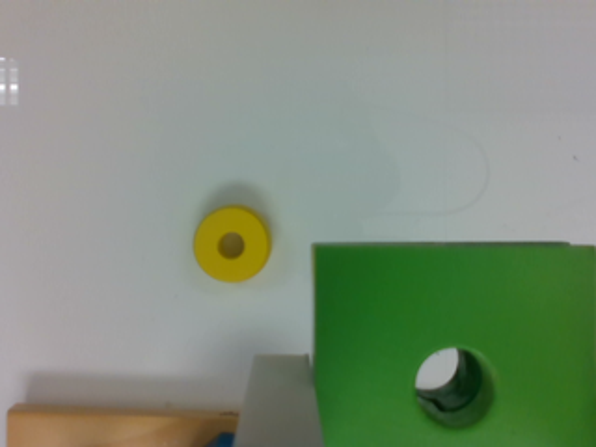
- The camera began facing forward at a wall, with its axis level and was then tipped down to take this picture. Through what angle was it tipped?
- 88 degrees
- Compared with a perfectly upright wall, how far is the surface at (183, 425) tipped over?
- 88 degrees
